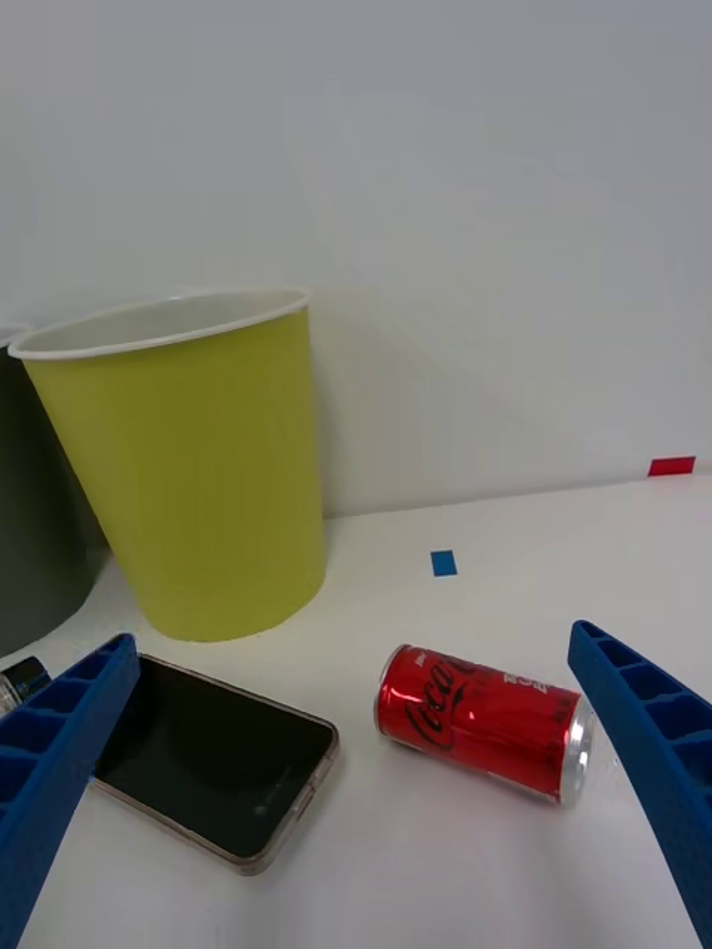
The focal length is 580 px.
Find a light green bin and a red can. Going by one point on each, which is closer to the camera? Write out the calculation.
Light green bin: at (193, 475), depth ~ 37.4 cm
Red can: at (484, 722), depth ~ 28.7 cm
Comparison: 28.7 < 37.4
Answer: red can
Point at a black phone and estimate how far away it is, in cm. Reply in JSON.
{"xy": [209, 758], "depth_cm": 29.5}
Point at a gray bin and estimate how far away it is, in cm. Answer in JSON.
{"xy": [39, 518], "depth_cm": 45.1}
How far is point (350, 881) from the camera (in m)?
0.267
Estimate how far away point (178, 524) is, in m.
0.391
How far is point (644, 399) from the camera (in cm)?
54.3
